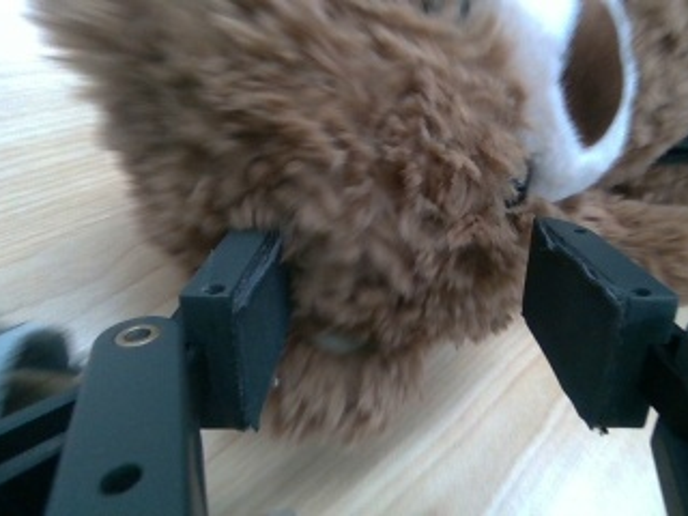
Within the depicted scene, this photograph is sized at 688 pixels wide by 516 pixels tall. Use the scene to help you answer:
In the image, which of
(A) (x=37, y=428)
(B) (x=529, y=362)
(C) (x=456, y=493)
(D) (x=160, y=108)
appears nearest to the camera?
(A) (x=37, y=428)

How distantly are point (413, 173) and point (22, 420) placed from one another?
8.6cm

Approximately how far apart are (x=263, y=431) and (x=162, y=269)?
0.063 metres

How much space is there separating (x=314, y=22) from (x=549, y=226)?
6.3 centimetres

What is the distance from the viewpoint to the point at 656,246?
5.97 inches

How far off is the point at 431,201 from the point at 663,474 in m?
0.071

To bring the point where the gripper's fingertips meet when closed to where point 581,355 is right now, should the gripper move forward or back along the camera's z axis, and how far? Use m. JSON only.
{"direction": "back", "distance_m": 0.029}

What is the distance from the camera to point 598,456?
0.563 ft

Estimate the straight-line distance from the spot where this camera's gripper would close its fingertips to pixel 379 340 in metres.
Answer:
0.016

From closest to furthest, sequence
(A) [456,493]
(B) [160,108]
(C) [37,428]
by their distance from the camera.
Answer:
(C) [37,428], (B) [160,108], (A) [456,493]

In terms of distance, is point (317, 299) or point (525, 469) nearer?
point (317, 299)

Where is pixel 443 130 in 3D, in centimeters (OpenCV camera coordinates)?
(2.4, -3.0, 10.8)

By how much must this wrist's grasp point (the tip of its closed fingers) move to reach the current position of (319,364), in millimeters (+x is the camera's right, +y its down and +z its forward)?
(-24, 19, 5)

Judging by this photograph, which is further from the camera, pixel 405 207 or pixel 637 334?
pixel 405 207

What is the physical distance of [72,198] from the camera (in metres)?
0.163

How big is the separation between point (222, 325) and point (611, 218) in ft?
0.459

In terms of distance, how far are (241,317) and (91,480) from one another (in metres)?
0.032

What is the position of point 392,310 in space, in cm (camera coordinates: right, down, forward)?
(1.1, 1.2, 10.5)

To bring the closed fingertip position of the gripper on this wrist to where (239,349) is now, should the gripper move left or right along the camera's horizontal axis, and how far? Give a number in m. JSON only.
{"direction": "left", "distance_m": 0.035}

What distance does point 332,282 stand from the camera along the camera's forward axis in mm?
101

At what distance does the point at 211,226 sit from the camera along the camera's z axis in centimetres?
10.2

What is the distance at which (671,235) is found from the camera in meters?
0.151

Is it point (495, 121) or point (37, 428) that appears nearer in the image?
point (37, 428)

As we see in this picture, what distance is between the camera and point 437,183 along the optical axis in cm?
11.1

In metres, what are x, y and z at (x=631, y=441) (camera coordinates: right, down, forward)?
(0.116, 0.074, 0.179)

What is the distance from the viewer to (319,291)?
0.103 metres

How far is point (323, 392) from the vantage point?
0.119 metres
